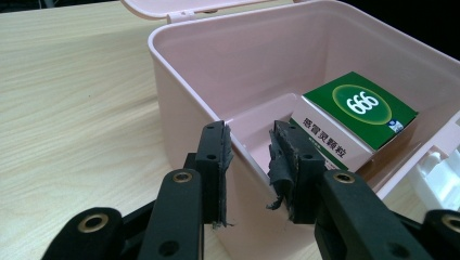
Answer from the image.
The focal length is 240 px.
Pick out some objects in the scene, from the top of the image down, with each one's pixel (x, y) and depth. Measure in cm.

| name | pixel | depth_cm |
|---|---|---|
| white plastic object | [250, 70] | 24.9 |
| green medicine box | [348, 118] | 19.9 |
| white plastic object | [435, 178] | 13.6 |

